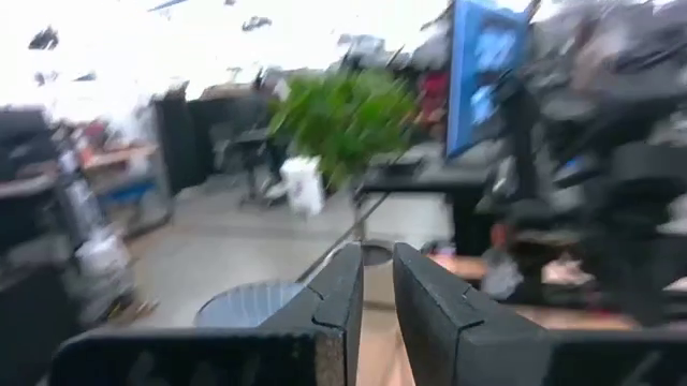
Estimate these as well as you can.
The Euclidean distance from the surface at (x=159, y=47) to the surface at (x=220, y=171) measures 188 cm.
Along the camera's viewing axis, the surface at (x=88, y=47) is 424 cm out.
The surface at (x=24, y=124) has a depth from the camera of 245 cm.
Subtracting the depth of the surface at (x=110, y=180) from that of the surface at (x=245, y=17) gives 71 cm.
Looking through the camera, the surface at (x=311, y=189) is about 417 cm away.
The surface at (x=220, y=171) appears at a camera distance of 538 cm.
Going straight from the surface at (x=311, y=189) to the surface at (x=24, y=124) covers 258 cm.
The range from the camera to the surface at (x=159, y=47) is 475 cm.
